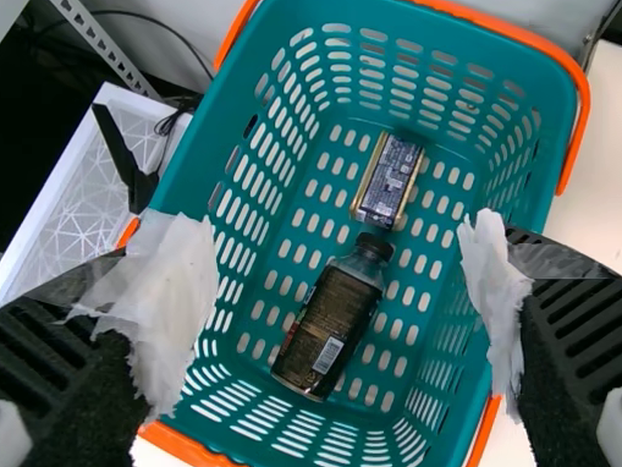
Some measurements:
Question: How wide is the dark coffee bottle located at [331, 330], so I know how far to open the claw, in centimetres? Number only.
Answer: 5.9

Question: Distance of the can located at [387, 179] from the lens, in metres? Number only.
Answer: 0.492

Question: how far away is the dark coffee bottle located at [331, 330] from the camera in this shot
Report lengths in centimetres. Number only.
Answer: 44.1

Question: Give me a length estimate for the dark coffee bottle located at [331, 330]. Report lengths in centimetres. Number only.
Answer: 16.6

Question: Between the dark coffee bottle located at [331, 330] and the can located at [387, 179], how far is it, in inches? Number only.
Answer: 6.4

